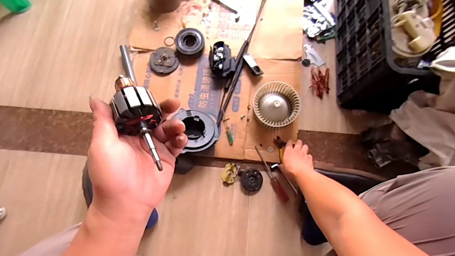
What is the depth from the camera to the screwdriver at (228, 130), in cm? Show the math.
Edges: (225, 118), (231, 145)
Actual span across the line of sight ~ 9.0 cm
Span in the image = sqrt((231 - 225)**2 + (145 - 118)**2) = 28 px
Focal length ~ 230 px
Depth = focal length * actual span / span in the image = 230 * 9.0 / 28 = 73.9 cm
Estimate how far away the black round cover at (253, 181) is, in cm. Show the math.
Edges: (251, 168), (251, 192)
Actual span across the line of sight ~ 7.6 cm
Span in the image = 192 - 168 = 24 px
Depth = focal length * actual span / span in the image = 230 * 7.6 / 24 = 72.8 cm
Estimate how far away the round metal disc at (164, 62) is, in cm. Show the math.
Edges: (148, 62), (179, 62)
Actual span across the line of sight ~ 11.0 cm
Span in the image = 179 - 148 = 31 px
Depth = focal length * actual span / span in the image = 230 * 11.0 / 31 = 81.6 cm
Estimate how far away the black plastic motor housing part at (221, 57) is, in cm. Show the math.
Edges: (221, 41), (221, 77)
Actual span across the line of sight ~ 12.5 cm
Span in the image = 77 - 41 = 36 px
Depth = focal length * actual span / span in the image = 230 * 12.5 / 36 = 79.9 cm
